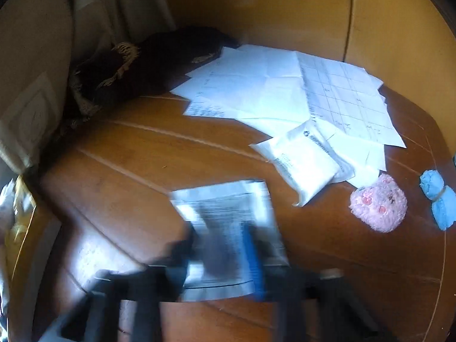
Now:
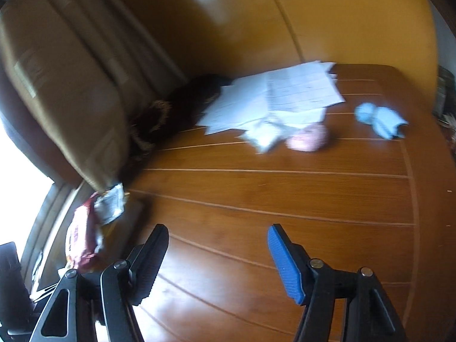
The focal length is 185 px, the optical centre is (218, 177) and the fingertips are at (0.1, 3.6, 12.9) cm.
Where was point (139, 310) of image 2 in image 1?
out of view
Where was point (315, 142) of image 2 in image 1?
[396, 220]
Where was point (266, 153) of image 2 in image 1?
[307, 204]
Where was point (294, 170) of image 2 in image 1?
[349, 257]
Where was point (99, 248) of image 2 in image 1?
[4, 303]
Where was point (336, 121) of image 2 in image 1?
[399, 177]
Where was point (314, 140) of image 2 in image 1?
[395, 217]
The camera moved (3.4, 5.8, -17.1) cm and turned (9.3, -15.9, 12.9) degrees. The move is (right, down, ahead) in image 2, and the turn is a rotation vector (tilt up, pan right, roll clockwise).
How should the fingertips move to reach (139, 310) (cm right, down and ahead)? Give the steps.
Same point in image 1: out of view, so can't triangulate
Depth by eye ≈ 20.6 cm
Right of the camera ≈ -12.0 cm
Down from the camera ≈ 20.1 cm
Offset = (right, down, depth) − fingertips = (-12.0, 20.1, 20.6) − (0.1, 3.6, 12.9) = (-12.1, 16.5, 7.7) cm
Between the fingers? no
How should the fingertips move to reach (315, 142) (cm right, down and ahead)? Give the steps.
Same point in image 1: (396, 220)
Lens distortion: too large to triangulate
Depth by eye ≈ 21.3 cm
Right of the camera ≈ 12.6 cm
Down from the camera ≈ -4.6 cm
Offset = (right, down, depth) − fingertips = (12.6, -4.6, 21.3) − (0.1, 3.6, 12.9) = (12.5, -8.2, 8.4) cm
Between the fingers? no
